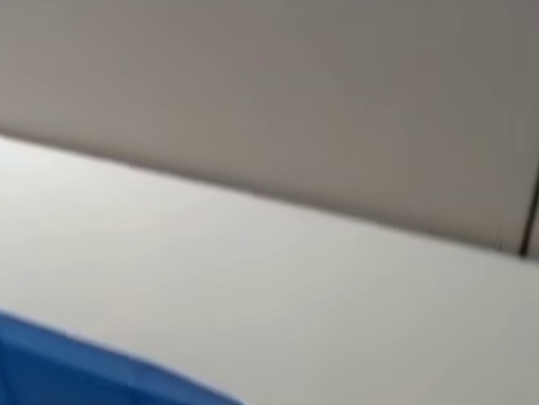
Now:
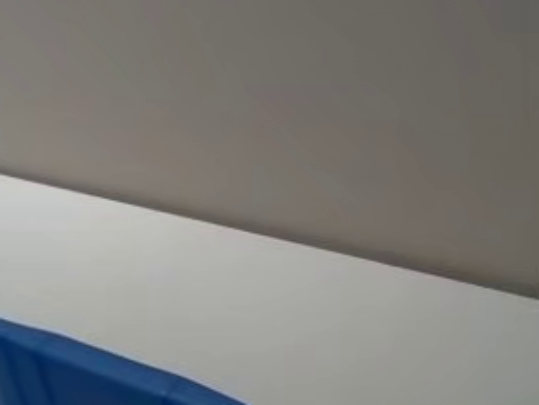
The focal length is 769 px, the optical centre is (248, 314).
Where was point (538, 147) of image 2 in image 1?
[520, 99]
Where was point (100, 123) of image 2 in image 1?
[46, 69]
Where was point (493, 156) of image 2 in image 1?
[472, 109]
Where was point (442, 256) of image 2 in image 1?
[416, 212]
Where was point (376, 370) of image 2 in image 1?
[351, 339]
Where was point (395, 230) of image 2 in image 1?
[367, 186]
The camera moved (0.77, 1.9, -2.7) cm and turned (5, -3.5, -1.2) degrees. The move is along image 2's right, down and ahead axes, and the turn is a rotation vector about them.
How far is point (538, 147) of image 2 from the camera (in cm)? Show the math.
In image 1: (520, 99)
Lens distortion: small
Corrected for the turn = (520, 99) rotated by (-5, 3.5, 1.2) degrees = (572, 172)
Parallax in x = 572 - 538 = 34 px
Pixels from centre = 572 - 248 = 324 px
Depth = (focal length * move right - pixels from centre * move ahead) / parallax = (769 * 0.77 - 324 * (-2.7)) / 34 = (592.13 - (-874.8)) / 34 = 1466.93 / 34 = 43.1 cm
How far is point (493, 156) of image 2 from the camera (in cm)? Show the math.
In image 1: (472, 109)
Lens distortion: small
Corrected for the turn = (472, 109) rotated by (-5, 3.5, 1.2) degrees = (523, 181)
Parallax in x = 523 - 493 = 30 px
Pixels from centre = 523 - 248 = 275 px
Depth = (focal length * move right - pixels from centre * move ahead) / parallax = (769 * 0.77 - 275 * (-2.7)) / 30 = (592.13 - (-742.5)) / 30 = 1334.63 / 30 = 44.5 cm
